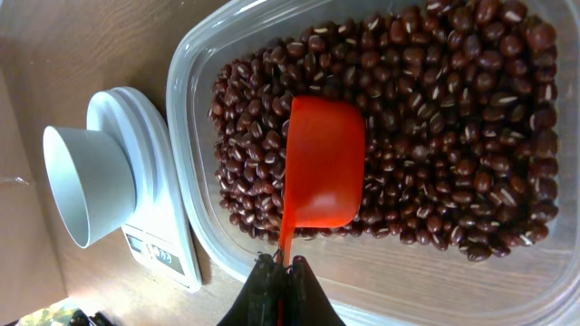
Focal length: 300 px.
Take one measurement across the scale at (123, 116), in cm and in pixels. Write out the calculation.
Real size ≈ 21.7 cm
Opposite edges: (113, 89), (181, 285)
Apparent size = √((181 - 113)² + (285 - 89)²) = 207 px
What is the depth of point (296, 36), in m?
0.117
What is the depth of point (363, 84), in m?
0.108
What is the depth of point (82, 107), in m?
0.463
